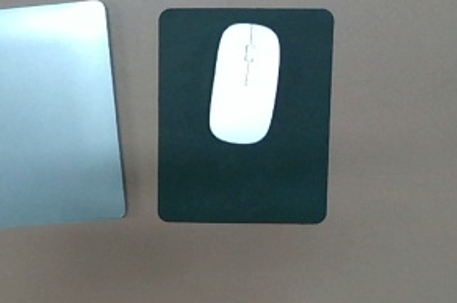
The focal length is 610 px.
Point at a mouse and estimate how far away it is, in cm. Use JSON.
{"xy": [248, 63], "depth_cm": 57.3}
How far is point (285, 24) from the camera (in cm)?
56.8
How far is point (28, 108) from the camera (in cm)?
57.7
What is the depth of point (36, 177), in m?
0.585
